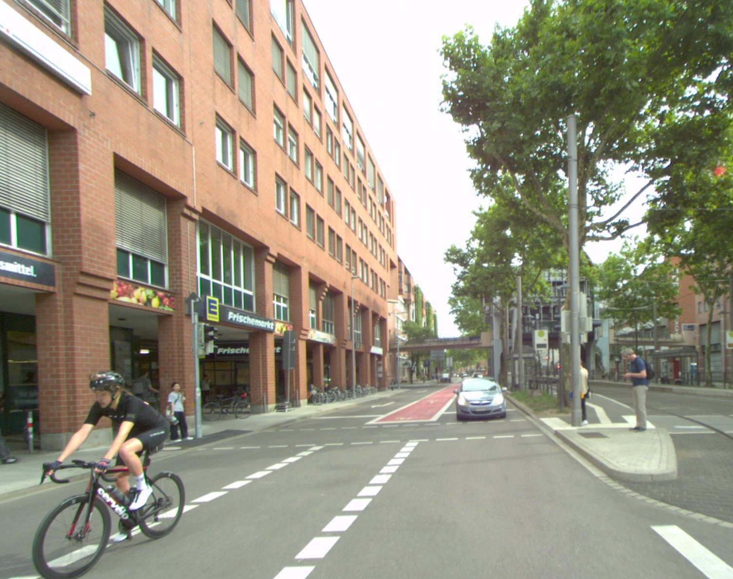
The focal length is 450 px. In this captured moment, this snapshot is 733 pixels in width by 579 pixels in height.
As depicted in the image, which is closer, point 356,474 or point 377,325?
point 356,474

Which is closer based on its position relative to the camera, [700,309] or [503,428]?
[503,428]

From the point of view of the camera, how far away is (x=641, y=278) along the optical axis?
41.8 meters

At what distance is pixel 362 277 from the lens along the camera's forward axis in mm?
38726

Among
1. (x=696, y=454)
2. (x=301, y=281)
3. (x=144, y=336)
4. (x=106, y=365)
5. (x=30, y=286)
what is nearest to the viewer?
(x=696, y=454)

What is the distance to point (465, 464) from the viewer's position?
7913 millimetres

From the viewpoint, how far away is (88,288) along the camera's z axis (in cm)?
1263

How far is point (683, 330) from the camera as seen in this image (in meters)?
54.9

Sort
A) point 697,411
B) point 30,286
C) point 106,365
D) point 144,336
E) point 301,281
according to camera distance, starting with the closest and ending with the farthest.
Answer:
point 30,286 < point 106,365 < point 697,411 < point 144,336 < point 301,281

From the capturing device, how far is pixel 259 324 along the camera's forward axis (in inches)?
811

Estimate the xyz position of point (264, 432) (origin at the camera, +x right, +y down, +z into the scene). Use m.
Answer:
(-3.33, 4.83, 15.56)

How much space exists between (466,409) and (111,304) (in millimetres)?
10205

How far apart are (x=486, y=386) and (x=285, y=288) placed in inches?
501

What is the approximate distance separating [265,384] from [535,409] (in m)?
12.0

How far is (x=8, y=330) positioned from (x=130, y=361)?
4.51m

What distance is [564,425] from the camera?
12001 millimetres

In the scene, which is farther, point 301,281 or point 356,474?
point 301,281

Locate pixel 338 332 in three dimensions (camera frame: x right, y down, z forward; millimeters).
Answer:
(-1694, 3053, 32210)

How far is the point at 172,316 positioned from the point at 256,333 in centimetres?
538

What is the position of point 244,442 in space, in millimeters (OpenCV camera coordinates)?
(-3510, 4534, 13767)

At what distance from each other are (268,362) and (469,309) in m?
54.5

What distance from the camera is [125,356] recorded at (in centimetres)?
1959

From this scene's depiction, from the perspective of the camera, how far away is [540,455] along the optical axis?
26.2 feet
